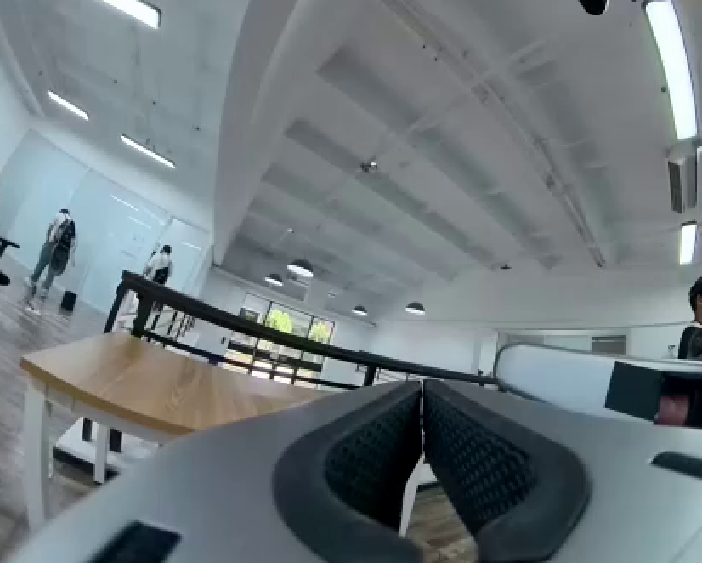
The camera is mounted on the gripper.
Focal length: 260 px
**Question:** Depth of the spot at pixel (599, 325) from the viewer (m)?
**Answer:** 3.66 meters

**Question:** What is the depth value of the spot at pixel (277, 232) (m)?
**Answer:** 6.76 meters

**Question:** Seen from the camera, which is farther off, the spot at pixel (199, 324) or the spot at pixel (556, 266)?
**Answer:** the spot at pixel (199, 324)

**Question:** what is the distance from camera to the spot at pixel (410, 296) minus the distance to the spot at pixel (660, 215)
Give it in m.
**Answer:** 5.38 meters

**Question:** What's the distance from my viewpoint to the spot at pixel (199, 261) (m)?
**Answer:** 5.46 meters

